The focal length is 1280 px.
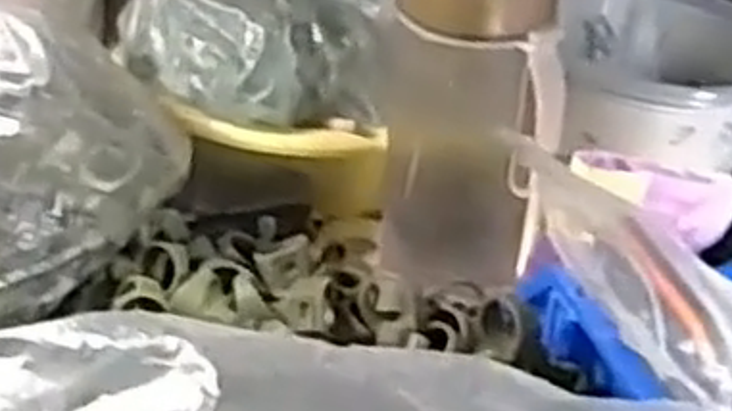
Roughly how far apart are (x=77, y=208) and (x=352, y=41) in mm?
166

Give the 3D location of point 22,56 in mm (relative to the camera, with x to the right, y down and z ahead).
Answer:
(-137, -59, 499)

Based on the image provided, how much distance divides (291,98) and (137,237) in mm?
104

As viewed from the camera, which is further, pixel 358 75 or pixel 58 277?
pixel 358 75

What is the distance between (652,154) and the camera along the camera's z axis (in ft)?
1.861

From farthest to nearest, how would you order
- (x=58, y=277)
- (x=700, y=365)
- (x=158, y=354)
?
(x=58, y=277)
(x=700, y=365)
(x=158, y=354)

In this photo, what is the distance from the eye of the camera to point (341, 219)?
2.202ft

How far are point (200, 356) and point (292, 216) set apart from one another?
9.49 inches

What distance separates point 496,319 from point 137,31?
0.231m

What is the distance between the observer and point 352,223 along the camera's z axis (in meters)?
0.670

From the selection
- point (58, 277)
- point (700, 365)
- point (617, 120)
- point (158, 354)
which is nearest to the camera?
point (158, 354)

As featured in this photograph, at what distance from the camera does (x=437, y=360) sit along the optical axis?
397 millimetres

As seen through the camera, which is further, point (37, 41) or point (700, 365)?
point (37, 41)

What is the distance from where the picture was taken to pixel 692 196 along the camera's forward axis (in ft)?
1.936

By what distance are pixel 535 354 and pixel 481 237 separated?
0.277 ft

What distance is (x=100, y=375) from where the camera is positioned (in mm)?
391

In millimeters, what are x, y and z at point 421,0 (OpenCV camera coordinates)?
(23, -84, 528)

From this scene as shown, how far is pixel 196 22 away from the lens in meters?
0.602

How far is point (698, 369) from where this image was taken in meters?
0.422

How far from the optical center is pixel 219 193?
23.94 inches

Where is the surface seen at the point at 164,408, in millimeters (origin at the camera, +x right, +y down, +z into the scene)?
(-59, 59, 371)

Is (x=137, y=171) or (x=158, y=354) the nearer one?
(x=158, y=354)

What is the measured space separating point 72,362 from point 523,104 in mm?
229
